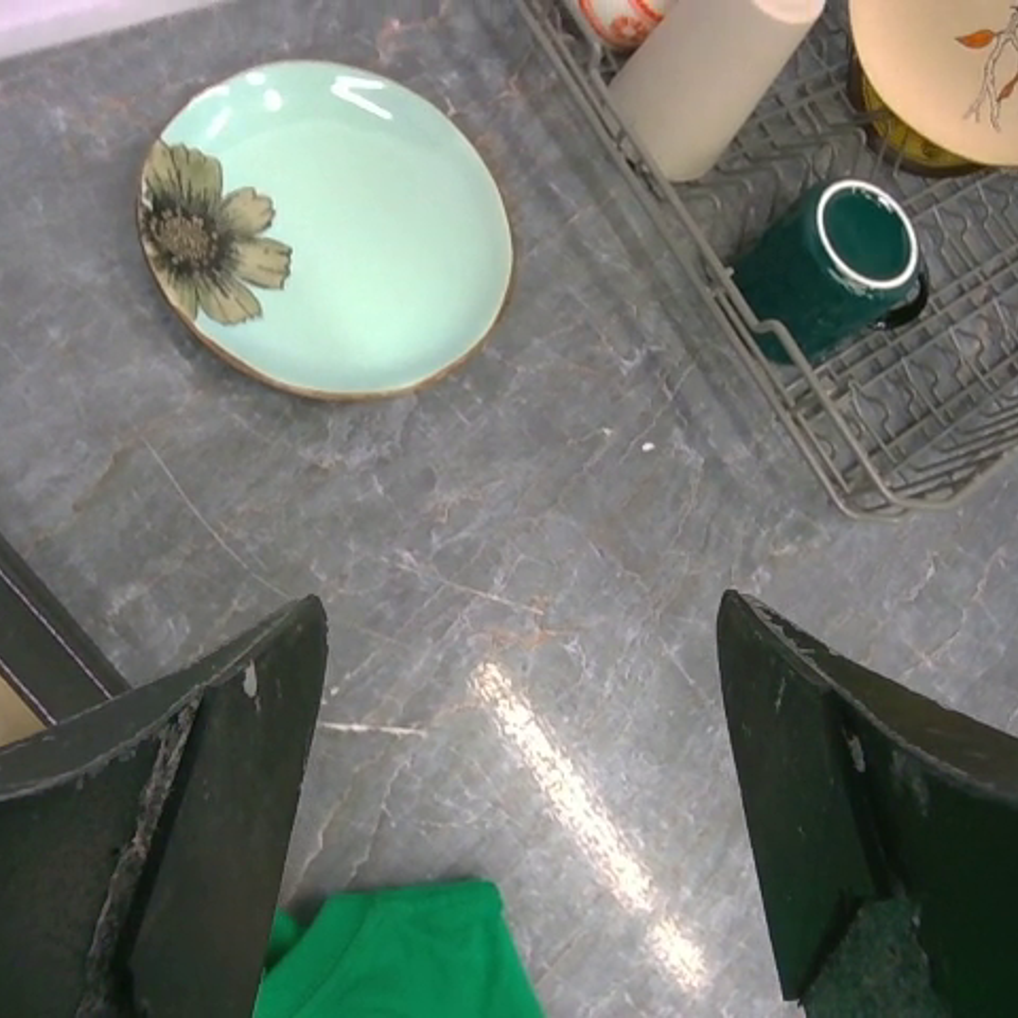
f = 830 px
Does the pale green plate located at column 327, row 238 measure narrower than 7.9 cm?
Options: Yes | No
Answer: No
If the robot picked up the dish rack located at column 910, row 414, would it need to carry it left or right to reach the pale green plate located at column 327, row 238?
Options: right | left
Answer: left
Moving the pale green plate located at column 327, row 238 toward the dark green mug: is that a move to the left or to the right in this view?
Options: left | right
Answer: right
